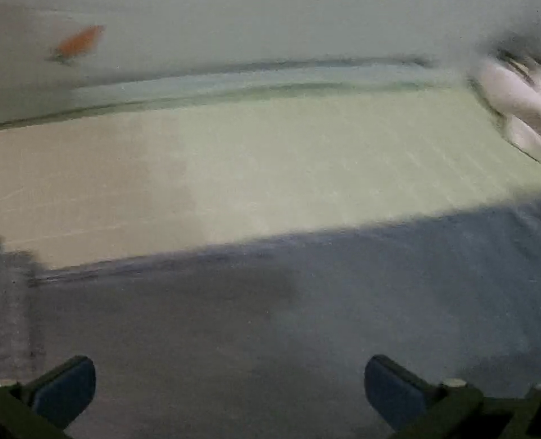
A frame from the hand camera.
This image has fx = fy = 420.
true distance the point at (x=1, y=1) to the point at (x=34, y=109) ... 15.2 cm.
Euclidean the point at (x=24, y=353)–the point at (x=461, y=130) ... 50.2 cm.
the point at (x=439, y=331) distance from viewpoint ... 25.4 cm.
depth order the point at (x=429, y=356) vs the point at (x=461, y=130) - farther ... The point at (x=461, y=130).
